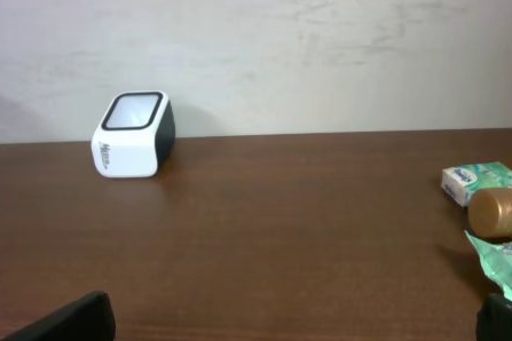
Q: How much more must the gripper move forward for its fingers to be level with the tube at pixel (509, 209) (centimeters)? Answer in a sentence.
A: The approach depth from the fingertips to the tube at pixel (509, 209) is about 22.3 centimeters.
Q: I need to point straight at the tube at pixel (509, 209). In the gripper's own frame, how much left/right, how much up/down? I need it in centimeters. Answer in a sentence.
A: The alignment correction needed for the tube at pixel (509, 209) in gripper coordinates is 19.5 centimeters right and 9.6 centimeters down.
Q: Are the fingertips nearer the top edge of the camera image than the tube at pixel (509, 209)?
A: No.
